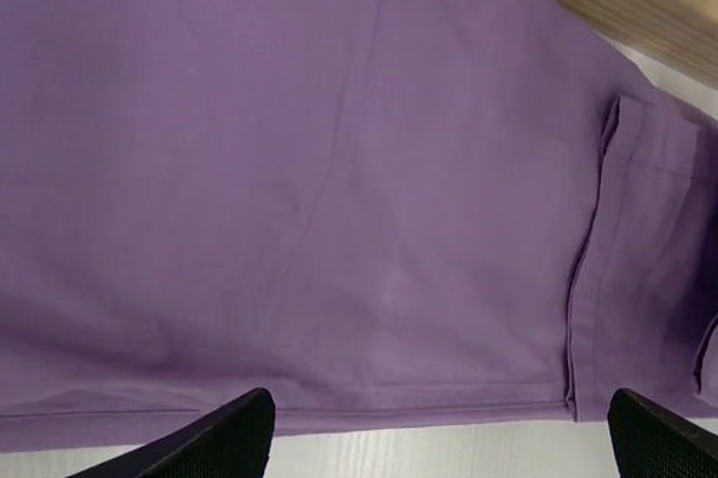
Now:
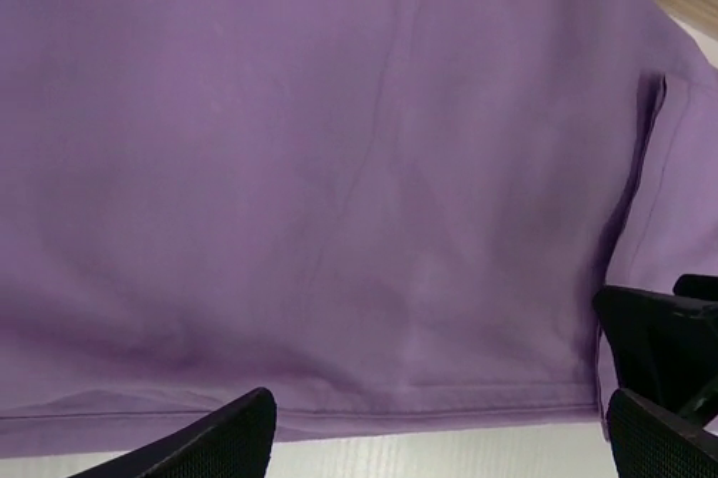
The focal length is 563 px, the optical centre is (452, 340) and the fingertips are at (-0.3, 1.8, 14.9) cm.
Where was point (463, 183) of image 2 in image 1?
[423, 200]
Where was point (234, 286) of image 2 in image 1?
[208, 295]
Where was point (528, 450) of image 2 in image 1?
[492, 445]
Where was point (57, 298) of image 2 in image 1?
[47, 308]
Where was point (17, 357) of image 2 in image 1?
[12, 361]
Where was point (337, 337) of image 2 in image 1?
[305, 341]
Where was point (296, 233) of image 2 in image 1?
[264, 247]
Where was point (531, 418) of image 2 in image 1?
[491, 416]
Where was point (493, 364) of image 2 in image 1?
[454, 366]
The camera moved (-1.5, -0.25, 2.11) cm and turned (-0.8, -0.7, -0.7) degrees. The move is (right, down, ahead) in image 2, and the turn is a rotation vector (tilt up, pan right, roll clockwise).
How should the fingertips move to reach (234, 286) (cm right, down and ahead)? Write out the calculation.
Match in image 1: (208, 295)
Lens distortion: small
With the camera's turn undone = (208, 295) rotated by (0.8, 0.7, 0.7) degrees = (216, 284)
Disparity in x = 216 − 234 = -18 px
Pixels from centre = 216 − 452 = -236 px
Depth = (focal length × move right − pixels from centre × move ahead) ÷ disparity = (563 × (-1.5) − (-236) × 2.11) ÷ (-18) = (-844.5 − (-497.96)) ÷ (-18) = -346.54 ÷ (-18) = 19.3 cm
Right of the camera = (x − centre x) × depth ÷ focal length = (234 − 452) × 19.3 ÷ 563 = -7.5 cm
Down from the camera = (y − centre y) × depth ÷ focal length = (286 − 340) × 19.3 ÷ 563 = -1.9 cm
From the fingertips = (right, down, depth) − fingertips = (-7.5, -1.9, 19.3) − (-0.3, 1.8, 14.9) = (-7.2, -3.7, 4.4) cm
Between the fingers? no
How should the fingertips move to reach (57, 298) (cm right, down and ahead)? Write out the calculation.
Match in image 1: (47, 308)
Lens distortion: small
With the camera's turn undone = (47, 308) rotated by (0.8, 0.7, 0.7) degrees = (57, 296)
Disparity in y = 296 − 298 = -2 px, too small to triangulate
Estimated depth ≈ 17.0 cm
Right of the camera ≈ -12.1 cm
Down from the camera ≈ -1.3 cm
From the fingertips = (right, down, depth) − fingertips = (-12.1, -1.3, 17.0) − (-0.3, 1.8, 14.9) = (-11.8, -3.1, 2.1) cm
Between the fingers? no
